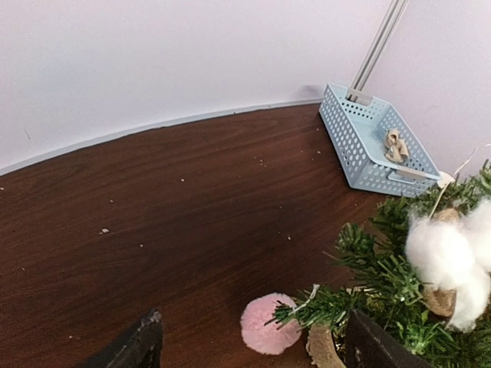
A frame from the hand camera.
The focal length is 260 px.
When rendering a z-buffer whose values increase with distance from the camera, which has the larger value, the pink pompom or the white puff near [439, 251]? -> the pink pompom
If the two objects were actually the same size, which would look bigger in the image, the pink pompom or the white puff? -> the white puff
Someone told to hand over the right one of the white puff and the pink pompom, as seen in this photo, gives the white puff. Was that wrong? -> no
With y pointing up, when moving the mouse from the pink pompom to the white puff, is the vertical offset negative or positive? -> positive
Listing them left to right as the camera sees them, which should I name first, the pink pompom or the white puff? -> the pink pompom
